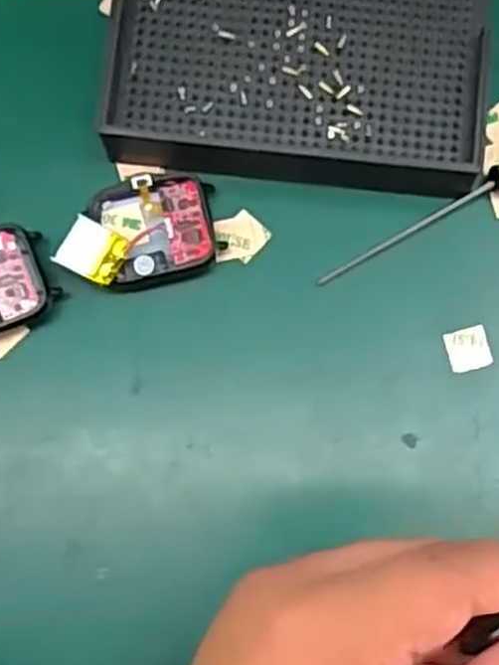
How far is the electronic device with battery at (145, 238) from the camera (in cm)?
28.6
